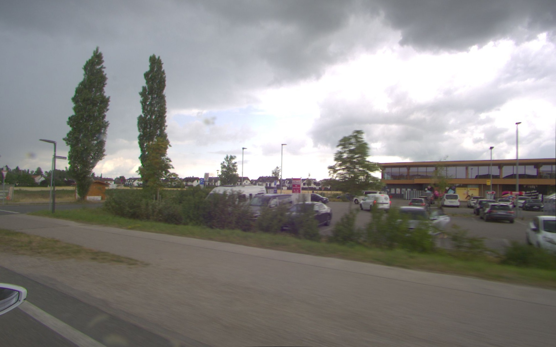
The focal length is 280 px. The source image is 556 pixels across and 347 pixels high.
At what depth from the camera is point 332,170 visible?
1249cm

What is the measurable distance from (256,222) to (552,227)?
13587mm

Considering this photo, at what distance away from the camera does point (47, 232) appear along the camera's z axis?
981 cm

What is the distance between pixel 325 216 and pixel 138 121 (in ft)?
88.8

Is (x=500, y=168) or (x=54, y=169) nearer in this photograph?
(x=54, y=169)

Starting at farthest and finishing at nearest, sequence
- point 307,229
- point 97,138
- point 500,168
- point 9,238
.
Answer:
point 500,168 → point 97,138 → point 307,229 → point 9,238

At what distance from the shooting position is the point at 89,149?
1106 inches

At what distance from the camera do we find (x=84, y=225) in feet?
39.6

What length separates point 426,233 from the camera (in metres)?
8.54

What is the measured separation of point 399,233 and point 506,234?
1173 cm

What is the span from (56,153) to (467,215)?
32.8 m

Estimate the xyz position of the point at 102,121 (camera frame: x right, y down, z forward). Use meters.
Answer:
(-17.83, -5.61, 28.77)

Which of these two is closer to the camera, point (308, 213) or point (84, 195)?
point (308, 213)

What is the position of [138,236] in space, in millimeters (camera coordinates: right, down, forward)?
(-4675, 1847, 9498)

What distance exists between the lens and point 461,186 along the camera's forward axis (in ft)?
182

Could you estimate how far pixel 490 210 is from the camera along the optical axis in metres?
21.6

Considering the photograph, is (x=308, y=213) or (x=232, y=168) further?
(x=232, y=168)

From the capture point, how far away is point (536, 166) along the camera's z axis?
55335 mm

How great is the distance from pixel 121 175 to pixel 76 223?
21.6 metres

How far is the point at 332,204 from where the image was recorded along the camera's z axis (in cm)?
4014

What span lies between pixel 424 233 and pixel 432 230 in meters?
2.05

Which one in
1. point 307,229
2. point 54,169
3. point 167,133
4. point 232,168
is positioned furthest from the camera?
point 232,168

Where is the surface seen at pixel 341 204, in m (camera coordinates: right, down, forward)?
(8.94, 3.54, 40.11)
